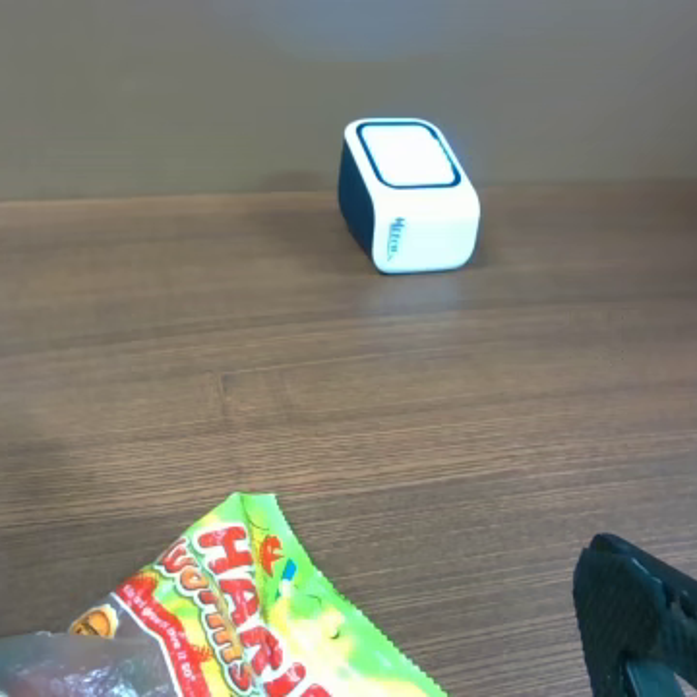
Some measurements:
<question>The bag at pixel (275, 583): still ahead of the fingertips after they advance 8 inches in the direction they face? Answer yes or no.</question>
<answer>no</answer>
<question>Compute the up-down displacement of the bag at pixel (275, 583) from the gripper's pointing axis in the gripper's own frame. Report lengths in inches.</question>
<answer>Shift 4.7 inches down to line up.</answer>
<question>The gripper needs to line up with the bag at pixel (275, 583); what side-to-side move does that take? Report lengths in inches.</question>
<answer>Should be 0.3 inches to the right.</answer>
